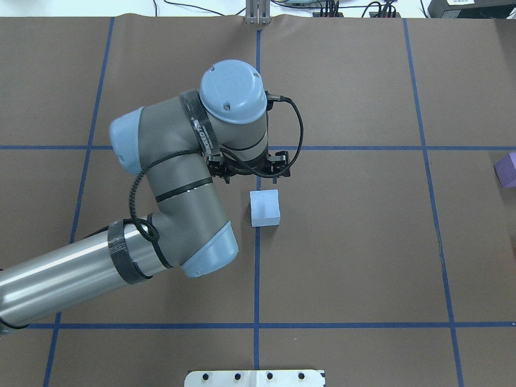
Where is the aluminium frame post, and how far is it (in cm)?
(257, 12), 99.1 cm
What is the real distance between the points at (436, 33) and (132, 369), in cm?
110.1
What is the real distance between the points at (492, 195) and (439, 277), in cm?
23.7
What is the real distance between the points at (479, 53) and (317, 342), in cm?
85.7
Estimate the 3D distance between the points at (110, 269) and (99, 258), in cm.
1.8
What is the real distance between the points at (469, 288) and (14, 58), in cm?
123.0
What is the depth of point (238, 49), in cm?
100.7
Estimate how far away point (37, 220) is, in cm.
82.8
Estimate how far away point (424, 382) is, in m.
0.72
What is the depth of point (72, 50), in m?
0.99
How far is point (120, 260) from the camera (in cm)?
44.2
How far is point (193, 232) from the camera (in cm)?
45.0
